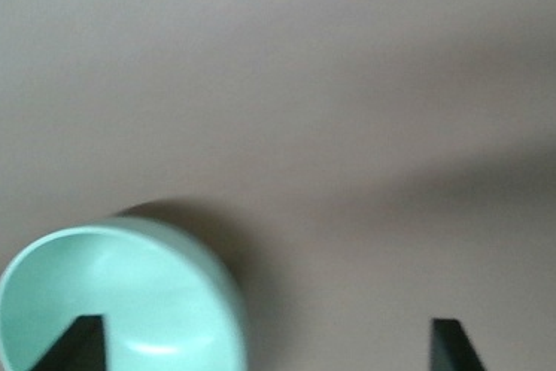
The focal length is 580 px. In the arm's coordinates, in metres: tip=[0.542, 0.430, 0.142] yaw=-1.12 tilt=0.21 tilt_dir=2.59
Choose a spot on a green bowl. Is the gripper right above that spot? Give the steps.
Green bowl: at (152, 322)
Going straight down, the gripper lands at: (339, 175)
Gap right in the image ≈ -0.103 m
Gap up in the image ≈ -0.087 m
Image right, in the arm's axes = (cos(yaw), sin(yaw)) = (cos(-1.12), sin(-1.12)) = (0.436, -0.900)
Image up, in the arm's axes = (-sin(yaw), cos(yaw)) = (0.900, 0.436)
Move = gap right · image right + gap up · image up = -0.103 · (0.436, -0.900) + (-0.087) · (0.900, 0.436) = (-0.123, 0.055) m
New position = tip + move = (0.542, 0.430) + (-0.123, 0.055) = (0.419, 0.485) m
Length of the move = √((-0.123)² + 0.055²) = 0.135 m
Lined up (within 0.02 m)? 0.135 ≥ 0.02, so no
